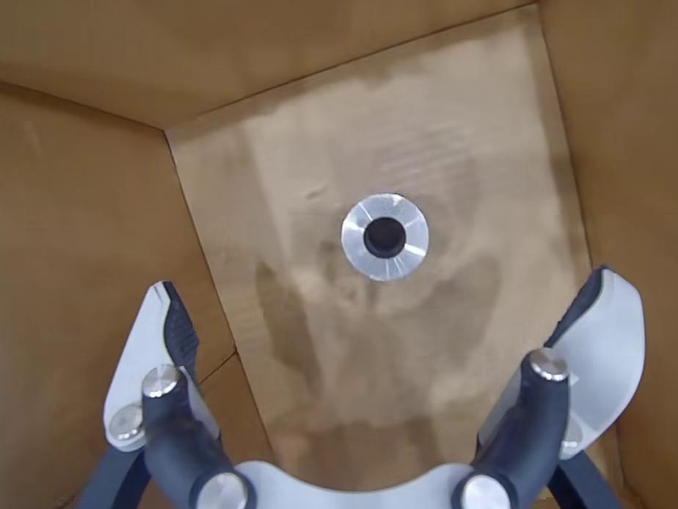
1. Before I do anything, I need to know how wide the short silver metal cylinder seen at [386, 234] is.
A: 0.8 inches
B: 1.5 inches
B
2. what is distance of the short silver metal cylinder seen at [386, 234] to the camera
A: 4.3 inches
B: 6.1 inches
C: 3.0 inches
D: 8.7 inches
B
